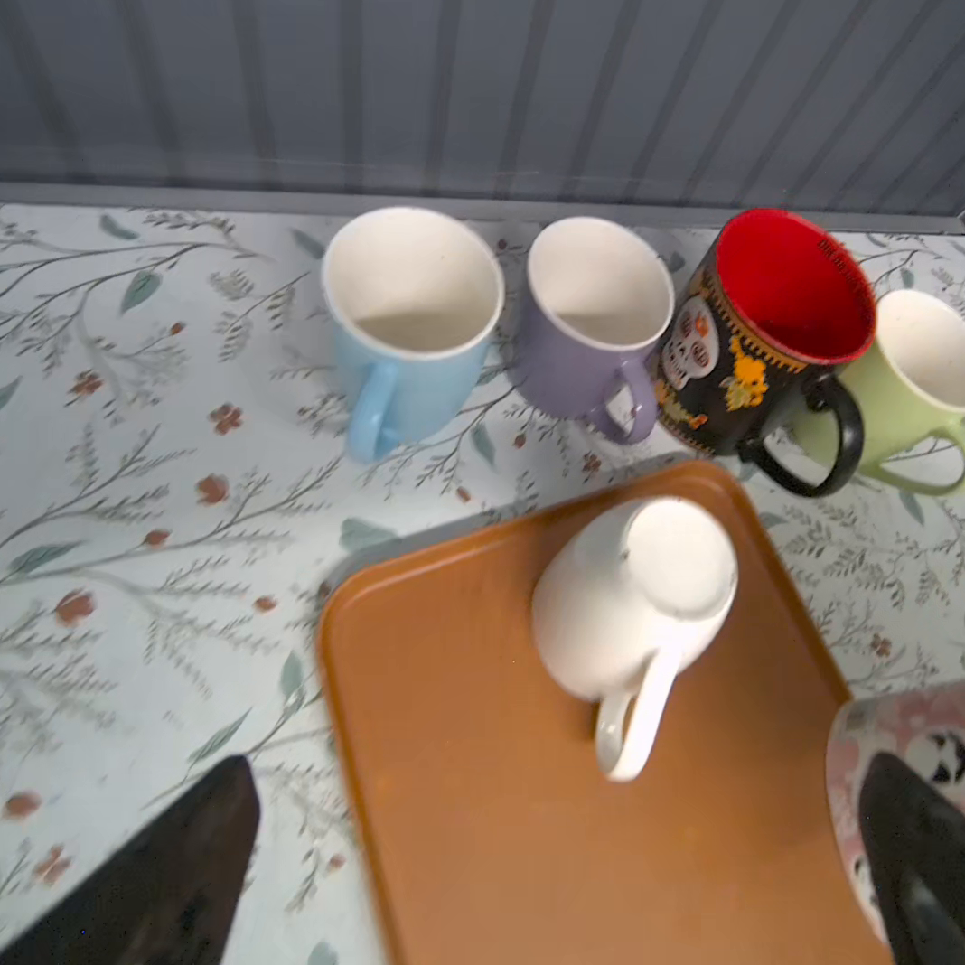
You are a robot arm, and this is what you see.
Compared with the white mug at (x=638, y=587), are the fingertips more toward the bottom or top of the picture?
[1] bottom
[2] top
[1] bottom
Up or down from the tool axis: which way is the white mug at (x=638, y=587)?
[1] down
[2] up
[1] down
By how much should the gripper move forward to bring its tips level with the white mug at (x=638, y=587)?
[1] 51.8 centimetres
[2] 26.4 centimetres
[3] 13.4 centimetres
[3] 13.4 centimetres
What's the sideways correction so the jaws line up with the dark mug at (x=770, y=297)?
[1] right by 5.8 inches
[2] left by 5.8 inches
[1] right by 5.8 inches
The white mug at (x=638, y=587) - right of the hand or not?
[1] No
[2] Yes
[2] Yes
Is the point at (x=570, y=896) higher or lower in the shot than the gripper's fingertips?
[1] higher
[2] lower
[2] lower
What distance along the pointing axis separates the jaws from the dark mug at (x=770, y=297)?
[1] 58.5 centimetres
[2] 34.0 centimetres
[2] 34.0 centimetres
